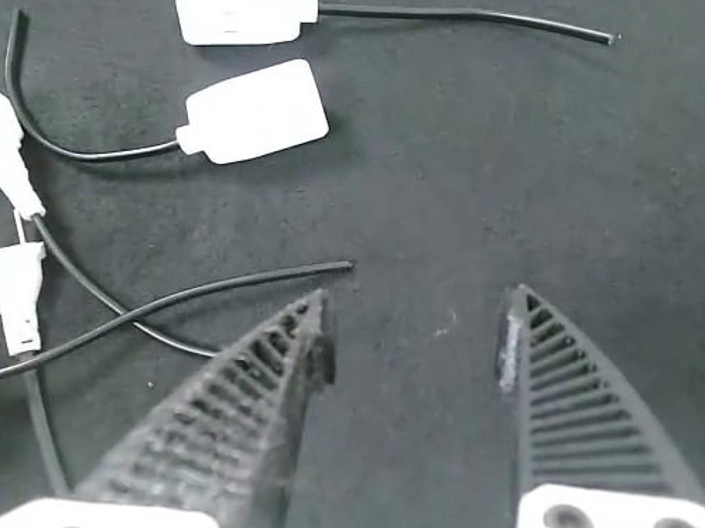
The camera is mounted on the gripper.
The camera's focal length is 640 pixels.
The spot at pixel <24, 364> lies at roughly 0.227 meters from the camera.
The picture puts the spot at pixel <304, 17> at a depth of 0.261 meters.
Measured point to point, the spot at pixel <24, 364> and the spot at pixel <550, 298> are 0.184 meters apart.
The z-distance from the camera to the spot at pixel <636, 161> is 0.244 meters.
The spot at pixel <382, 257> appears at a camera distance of 0.239 meters.
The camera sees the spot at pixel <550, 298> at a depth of 0.231 meters.
